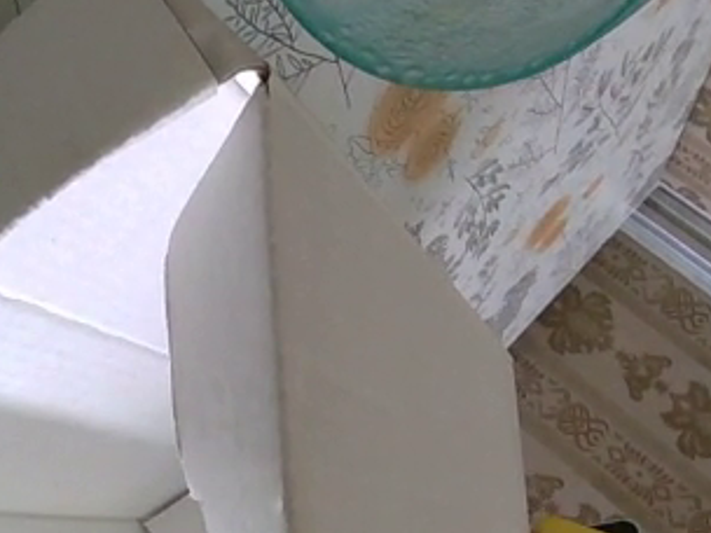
pixel (148,12) depth ... 4.3 inches
pixel (707,171) z distance from camera ... 29.7 inches
depth at pixel (73,111) ... 4.3 inches
spatial distance pixel (450,66) to pixel (707,171) ... 25.9 inches
pixel (541,122) to pixel (146,94) dist ... 13.2 inches
depth reading for pixel (541,122) ... 16.5 inches
camera range to pixel (146,94) ... 4.2 inches
pixel (450,66) distance from lens ... 6.1 inches
